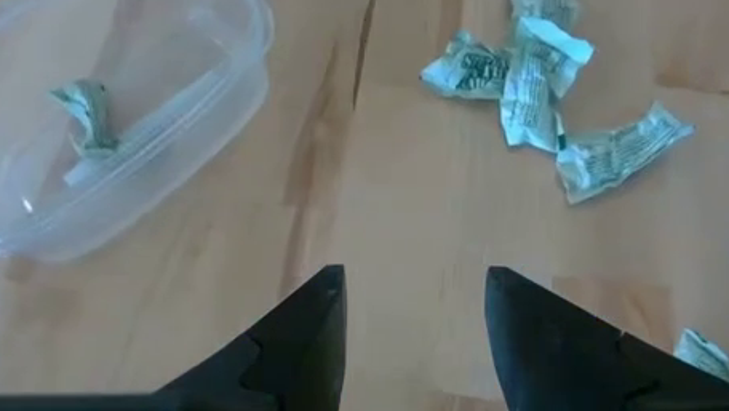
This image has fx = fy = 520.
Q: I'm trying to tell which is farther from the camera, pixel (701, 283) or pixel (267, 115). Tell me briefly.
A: Comparing pixel (701, 283) with pixel (267, 115), the object at greater depth is pixel (267, 115).
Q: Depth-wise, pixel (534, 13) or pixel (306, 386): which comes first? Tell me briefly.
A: For pixel (534, 13) versus pixel (306, 386), closer to the camera is pixel (306, 386).
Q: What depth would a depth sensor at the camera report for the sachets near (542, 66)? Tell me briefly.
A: Along the camera's viewing axis, the sachets near (542, 66) is 215 millimeters out.
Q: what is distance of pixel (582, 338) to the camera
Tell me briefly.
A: Pixel (582, 338) sits 73 millimeters from the camera.
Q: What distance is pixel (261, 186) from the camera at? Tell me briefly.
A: Seen from the camera, pixel (261, 186) lies at a depth of 220 millimeters.
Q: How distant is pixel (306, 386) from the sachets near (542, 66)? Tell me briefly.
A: The sachets near (542, 66) and pixel (306, 386) sit about 187 millimeters from each other.
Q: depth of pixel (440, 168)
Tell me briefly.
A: In camera coordinates, pixel (440, 168) has a depth of 217 millimeters.
